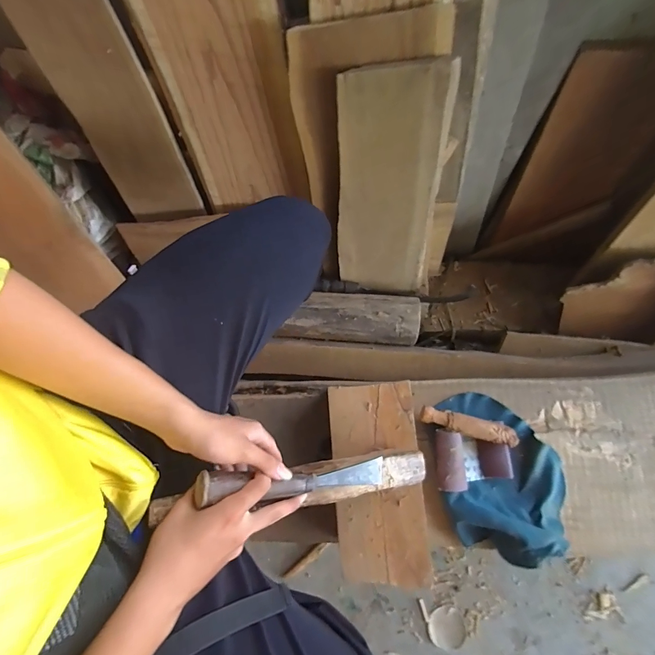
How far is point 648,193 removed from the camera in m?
0.67

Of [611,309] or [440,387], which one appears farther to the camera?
[611,309]

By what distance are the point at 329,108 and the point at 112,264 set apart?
60.2cm

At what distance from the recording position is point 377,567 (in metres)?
0.55

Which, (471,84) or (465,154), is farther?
(465,154)

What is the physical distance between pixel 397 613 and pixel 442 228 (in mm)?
979

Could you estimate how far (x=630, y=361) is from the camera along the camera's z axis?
0.79 meters

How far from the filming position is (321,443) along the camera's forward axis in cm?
69.2

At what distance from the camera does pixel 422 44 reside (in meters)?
0.47

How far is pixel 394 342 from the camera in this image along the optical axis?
808mm

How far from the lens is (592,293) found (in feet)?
2.65

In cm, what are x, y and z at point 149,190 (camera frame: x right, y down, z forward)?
(-37.2, -28.6, 72.5)

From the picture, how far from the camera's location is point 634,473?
2.203 feet

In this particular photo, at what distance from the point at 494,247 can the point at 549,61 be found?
0.43 metres

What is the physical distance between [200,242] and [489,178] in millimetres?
665

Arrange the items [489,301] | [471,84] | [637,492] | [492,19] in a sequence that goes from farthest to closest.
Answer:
[489,301]
[637,492]
[471,84]
[492,19]

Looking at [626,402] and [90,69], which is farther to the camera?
[626,402]

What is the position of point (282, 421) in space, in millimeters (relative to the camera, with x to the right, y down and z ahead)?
(-92, 194, 715)

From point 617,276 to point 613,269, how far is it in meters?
0.02

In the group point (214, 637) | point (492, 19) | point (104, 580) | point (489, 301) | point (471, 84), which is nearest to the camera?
point (104, 580)

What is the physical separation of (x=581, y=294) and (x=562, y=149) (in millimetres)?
324

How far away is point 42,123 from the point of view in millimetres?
756

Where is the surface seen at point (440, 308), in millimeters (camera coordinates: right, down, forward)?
(315, -54, 965)
